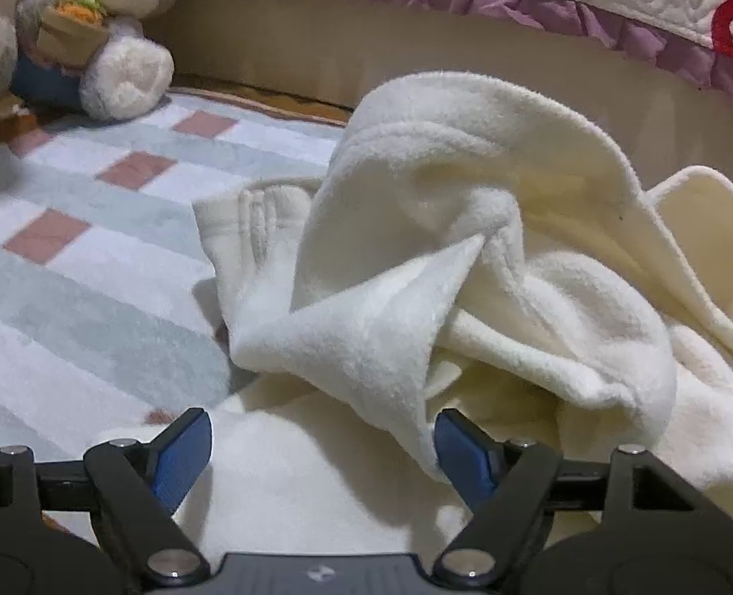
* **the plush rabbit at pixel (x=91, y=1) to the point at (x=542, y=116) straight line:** 580 mm
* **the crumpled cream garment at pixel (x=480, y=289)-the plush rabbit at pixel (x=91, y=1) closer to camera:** the crumpled cream garment
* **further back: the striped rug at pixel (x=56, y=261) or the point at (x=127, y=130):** the point at (x=127, y=130)
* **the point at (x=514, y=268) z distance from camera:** 153 mm
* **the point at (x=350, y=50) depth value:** 608 mm
